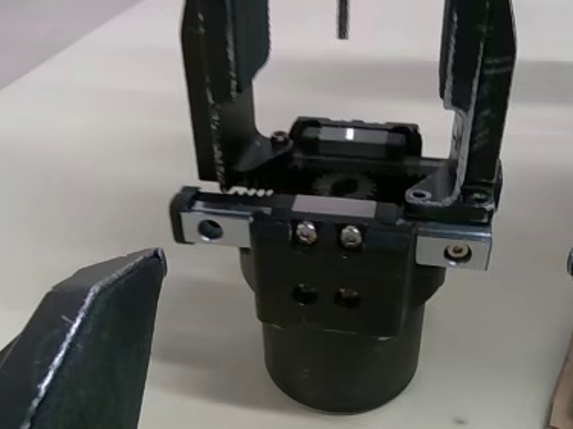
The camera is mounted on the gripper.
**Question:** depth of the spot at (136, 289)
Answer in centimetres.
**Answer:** about 8.9 cm

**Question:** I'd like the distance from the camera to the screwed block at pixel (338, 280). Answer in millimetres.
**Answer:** about 132 mm

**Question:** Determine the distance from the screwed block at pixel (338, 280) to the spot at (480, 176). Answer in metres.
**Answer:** about 0.039 m

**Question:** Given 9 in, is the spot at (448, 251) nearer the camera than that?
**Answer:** yes

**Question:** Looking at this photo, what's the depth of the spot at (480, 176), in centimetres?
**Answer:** about 13.1 cm

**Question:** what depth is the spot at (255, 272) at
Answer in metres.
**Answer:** about 0.136 m

